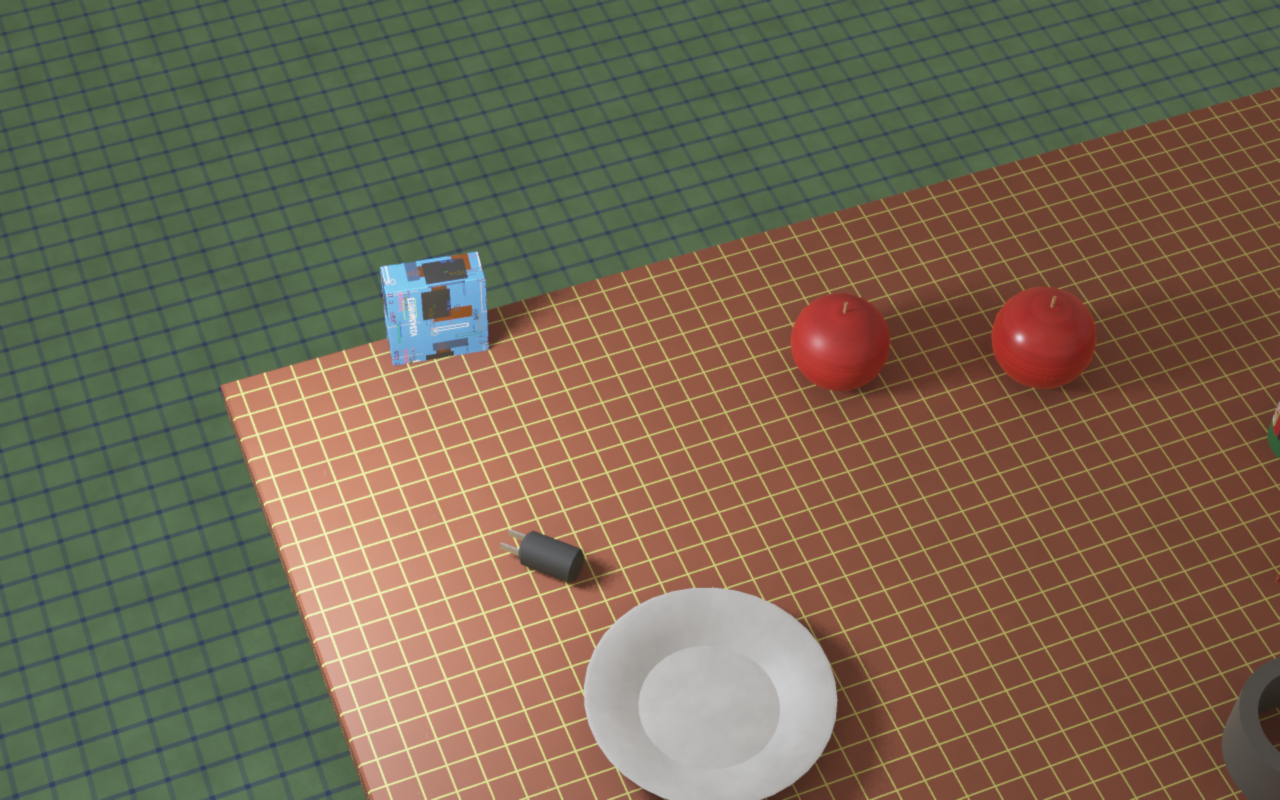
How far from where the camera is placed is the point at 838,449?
5.178ft

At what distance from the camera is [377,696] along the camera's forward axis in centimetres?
143.7

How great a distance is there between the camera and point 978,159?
3.00 meters

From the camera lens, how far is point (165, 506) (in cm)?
259.2

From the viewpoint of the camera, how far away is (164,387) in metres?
2.71

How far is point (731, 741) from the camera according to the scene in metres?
1.42

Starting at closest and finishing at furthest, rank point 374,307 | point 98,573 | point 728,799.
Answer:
1. point 728,799
2. point 98,573
3. point 374,307

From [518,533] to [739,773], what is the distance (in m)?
0.24

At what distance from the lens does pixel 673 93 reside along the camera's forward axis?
306.9 centimetres

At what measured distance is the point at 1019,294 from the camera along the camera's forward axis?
159.8 centimetres

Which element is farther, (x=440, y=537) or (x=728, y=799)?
(x=440, y=537)

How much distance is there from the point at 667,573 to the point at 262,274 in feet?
4.76

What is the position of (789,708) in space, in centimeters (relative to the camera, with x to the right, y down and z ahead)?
(10.0, 20.7, 143.2)

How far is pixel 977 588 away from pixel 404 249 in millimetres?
1507

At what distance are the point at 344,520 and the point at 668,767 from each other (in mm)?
305

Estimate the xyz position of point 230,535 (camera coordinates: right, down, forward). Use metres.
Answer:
(-0.492, 0.163, 2.567)

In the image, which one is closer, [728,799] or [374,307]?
[728,799]
